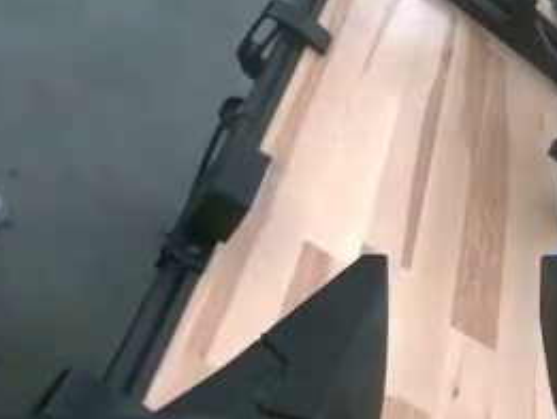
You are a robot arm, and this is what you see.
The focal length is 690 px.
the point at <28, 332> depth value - 1250 millimeters
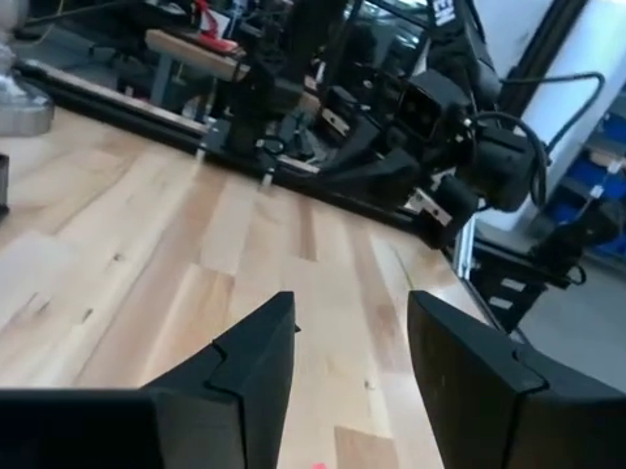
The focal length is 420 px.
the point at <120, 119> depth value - 619 millimeters
